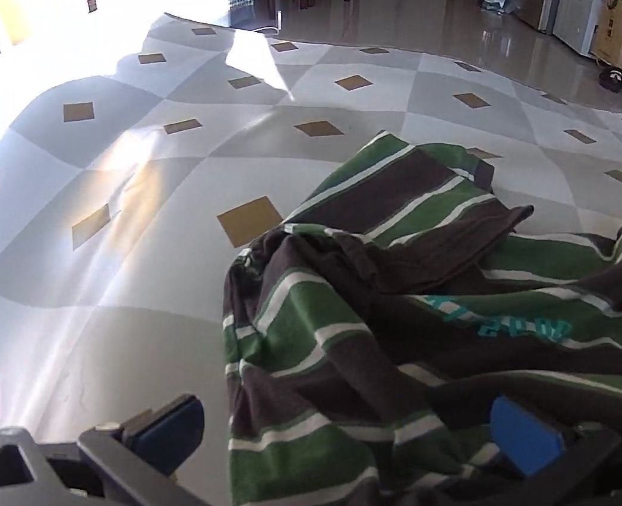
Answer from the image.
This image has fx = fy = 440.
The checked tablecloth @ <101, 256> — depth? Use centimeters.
Depth: 32.9 centimeters.
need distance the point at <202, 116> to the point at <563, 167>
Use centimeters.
I'd say 42.5 centimeters.
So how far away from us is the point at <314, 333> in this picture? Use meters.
Somewhere near 0.190 meters.
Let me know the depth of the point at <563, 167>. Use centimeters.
40.0 centimeters or so.
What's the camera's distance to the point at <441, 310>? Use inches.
Looks like 8.3 inches.
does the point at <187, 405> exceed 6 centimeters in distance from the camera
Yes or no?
yes
